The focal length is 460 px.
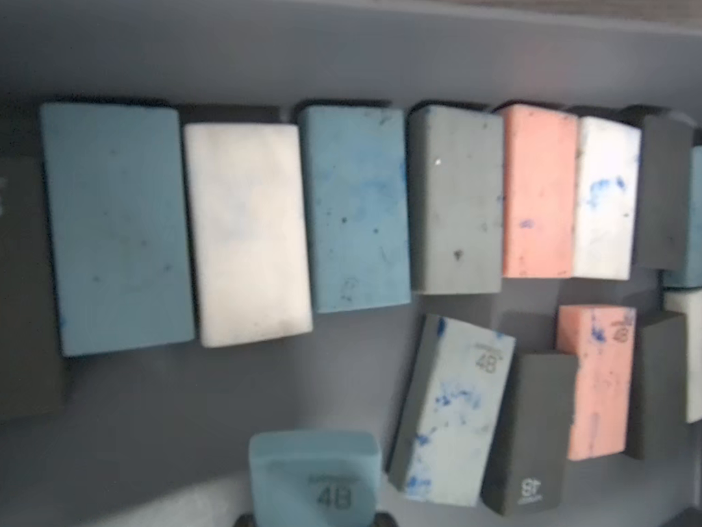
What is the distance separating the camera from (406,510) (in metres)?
0.13

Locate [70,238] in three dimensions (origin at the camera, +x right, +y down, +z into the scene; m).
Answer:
(-0.053, -0.004, 0.082)

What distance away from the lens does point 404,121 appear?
0.402 ft

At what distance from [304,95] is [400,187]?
3.0 cm

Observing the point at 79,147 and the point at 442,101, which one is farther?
the point at 442,101

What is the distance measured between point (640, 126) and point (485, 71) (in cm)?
7.5

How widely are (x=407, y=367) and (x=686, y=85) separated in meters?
0.12

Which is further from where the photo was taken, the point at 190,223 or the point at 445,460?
the point at 445,460

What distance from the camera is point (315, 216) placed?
104 millimetres

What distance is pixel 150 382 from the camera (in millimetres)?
99

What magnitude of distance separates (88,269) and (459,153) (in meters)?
0.09

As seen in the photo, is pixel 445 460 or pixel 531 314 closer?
pixel 445 460

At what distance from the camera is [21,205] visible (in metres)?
0.08

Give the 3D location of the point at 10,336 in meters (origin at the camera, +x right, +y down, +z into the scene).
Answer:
(-0.063, 0.013, 0.078)

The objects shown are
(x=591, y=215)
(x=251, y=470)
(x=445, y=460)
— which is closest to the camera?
(x=251, y=470)

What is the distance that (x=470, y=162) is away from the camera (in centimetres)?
12.3

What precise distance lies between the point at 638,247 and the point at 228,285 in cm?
13.0

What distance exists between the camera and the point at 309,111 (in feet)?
0.34

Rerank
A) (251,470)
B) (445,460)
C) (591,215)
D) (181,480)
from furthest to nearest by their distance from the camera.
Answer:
(591,215)
(445,460)
(181,480)
(251,470)

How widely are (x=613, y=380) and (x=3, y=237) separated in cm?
16.9

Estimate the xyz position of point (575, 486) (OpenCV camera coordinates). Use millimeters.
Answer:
(77, 73, 166)

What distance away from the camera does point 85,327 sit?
83 mm

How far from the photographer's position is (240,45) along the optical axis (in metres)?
0.08
